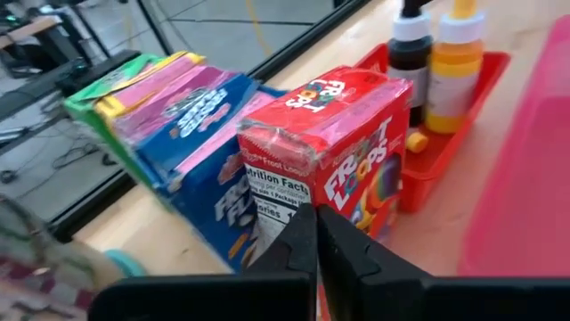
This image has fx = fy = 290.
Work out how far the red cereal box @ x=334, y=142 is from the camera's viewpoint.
10.1 centimetres
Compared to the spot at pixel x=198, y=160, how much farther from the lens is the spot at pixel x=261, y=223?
2.5 centimetres
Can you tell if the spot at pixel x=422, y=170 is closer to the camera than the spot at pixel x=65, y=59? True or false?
True
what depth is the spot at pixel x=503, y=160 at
21.9 centimetres
